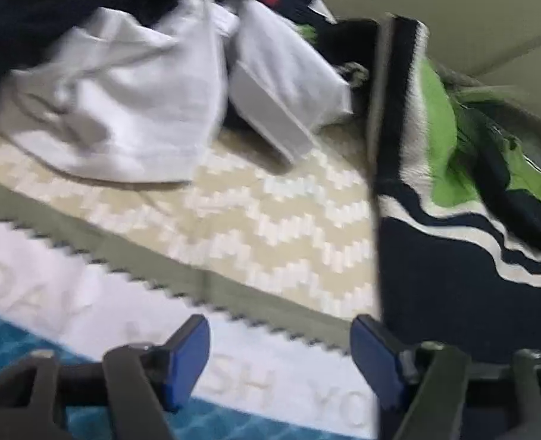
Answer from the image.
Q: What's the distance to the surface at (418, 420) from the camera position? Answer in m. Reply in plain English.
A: Relative to the camera, the surface at (418, 420) sits at a depth of 0.069 metres.
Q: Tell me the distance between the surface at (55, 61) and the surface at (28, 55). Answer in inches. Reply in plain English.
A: The estimated distance from the surface at (28, 55) to the surface at (55, 61) is 0.7 inches.
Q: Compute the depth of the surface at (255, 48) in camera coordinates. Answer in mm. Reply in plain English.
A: The distance between the lens and the surface at (255, 48) is 270 millimetres.
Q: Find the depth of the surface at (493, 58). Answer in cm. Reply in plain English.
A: From where the picture was taken, the surface at (493, 58) is about 52.3 centimetres away.
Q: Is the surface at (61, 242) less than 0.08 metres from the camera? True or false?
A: False.
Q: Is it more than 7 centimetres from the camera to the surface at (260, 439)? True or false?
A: True.
